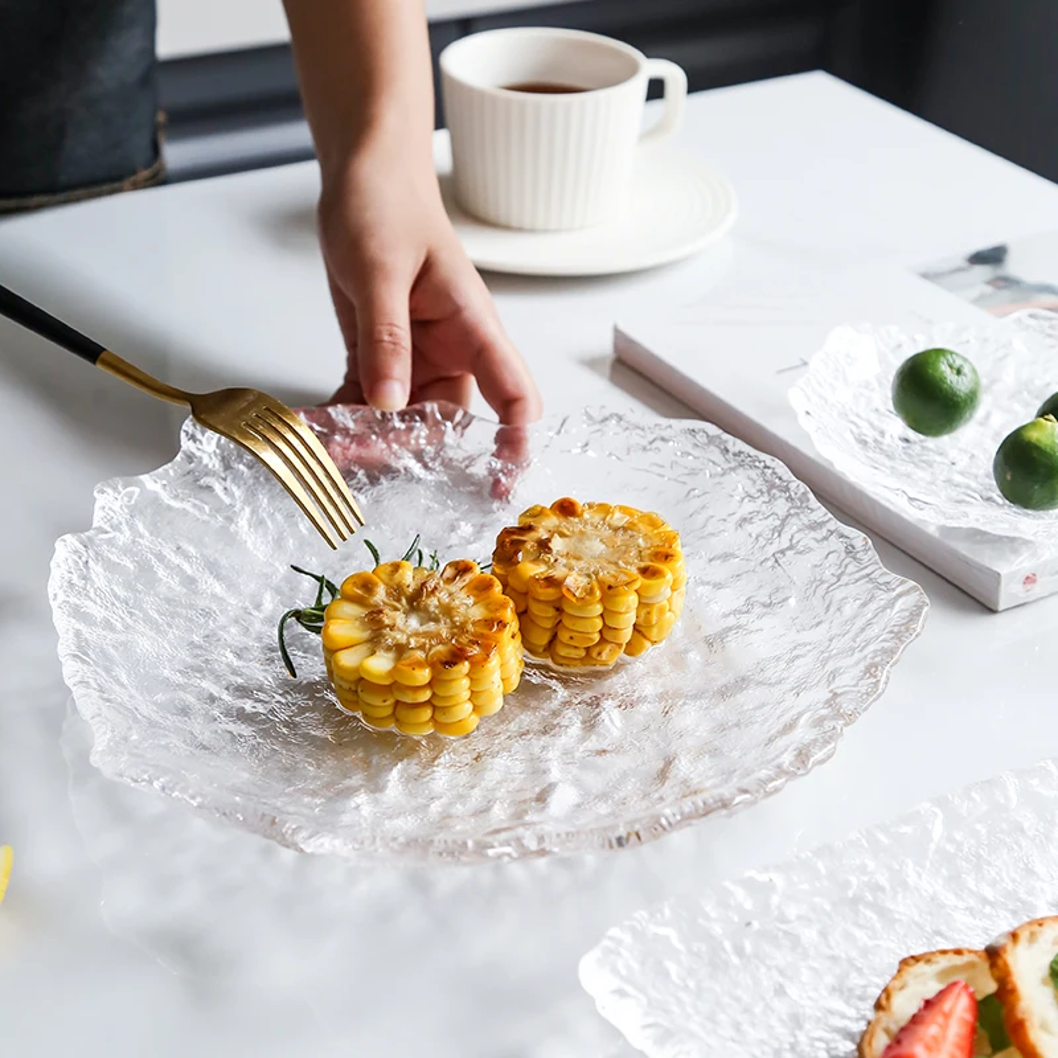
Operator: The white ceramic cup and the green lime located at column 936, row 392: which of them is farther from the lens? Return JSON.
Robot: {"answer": "white ceramic cup"}
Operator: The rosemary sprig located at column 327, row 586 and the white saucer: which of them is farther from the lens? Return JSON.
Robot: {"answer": "white saucer"}
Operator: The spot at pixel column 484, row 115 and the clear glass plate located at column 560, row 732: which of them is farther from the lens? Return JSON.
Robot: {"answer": "spot at pixel column 484, row 115"}
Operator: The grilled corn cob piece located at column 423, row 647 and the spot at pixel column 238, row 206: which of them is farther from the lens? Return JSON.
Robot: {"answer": "spot at pixel column 238, row 206"}
